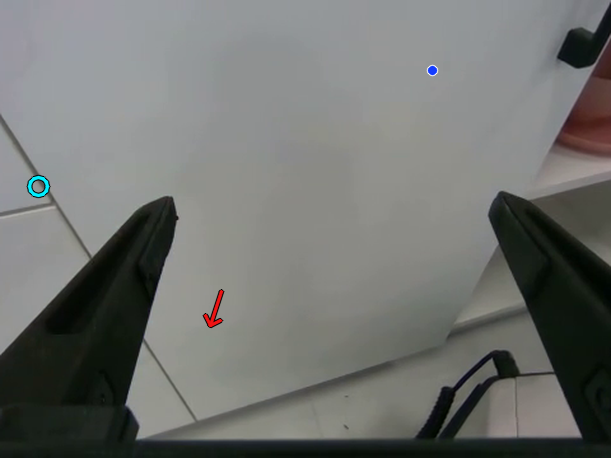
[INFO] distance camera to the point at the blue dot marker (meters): 0.235
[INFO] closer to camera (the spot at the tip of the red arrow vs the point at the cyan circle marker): point at the cyan circle marker
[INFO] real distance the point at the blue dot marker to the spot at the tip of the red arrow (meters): 0.268
